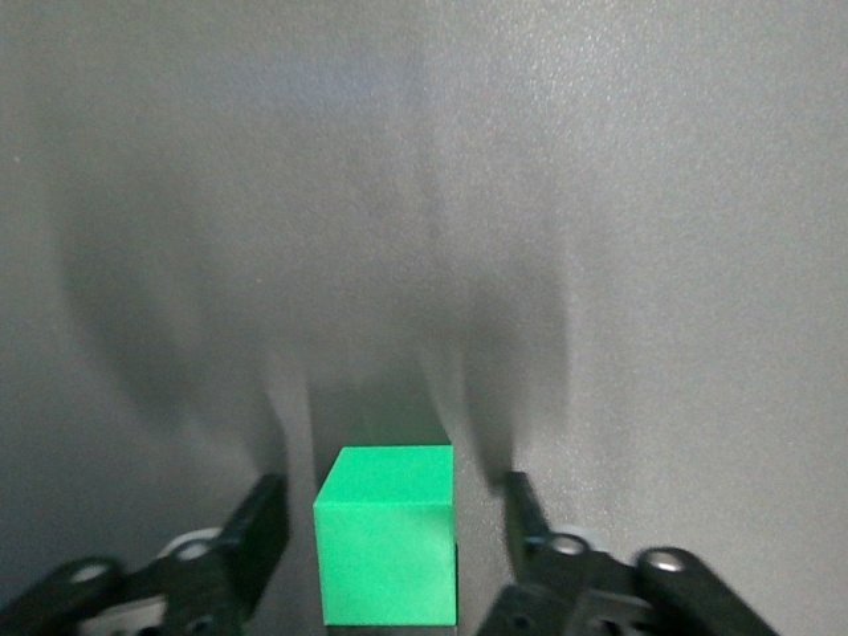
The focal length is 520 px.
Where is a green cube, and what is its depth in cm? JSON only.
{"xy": [388, 534], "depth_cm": 12.5}
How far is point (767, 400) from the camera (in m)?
0.152
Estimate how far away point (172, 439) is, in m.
0.163
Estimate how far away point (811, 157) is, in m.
0.139
